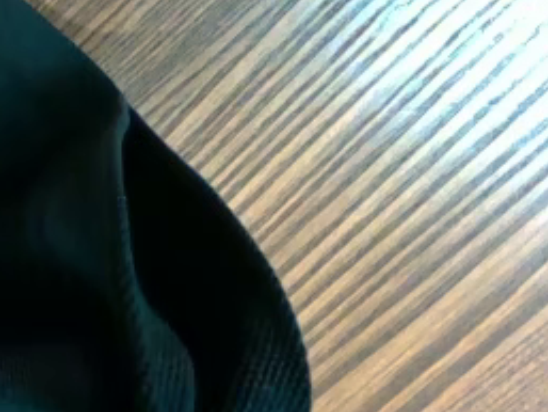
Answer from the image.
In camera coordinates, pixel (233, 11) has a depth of 0.18 m.
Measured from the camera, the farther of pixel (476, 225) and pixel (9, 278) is pixel (476, 225).
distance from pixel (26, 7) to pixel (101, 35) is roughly 0.02 m
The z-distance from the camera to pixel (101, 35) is 0.17 m.
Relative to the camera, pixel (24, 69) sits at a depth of 0.17 m.
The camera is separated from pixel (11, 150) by 0.17 m.
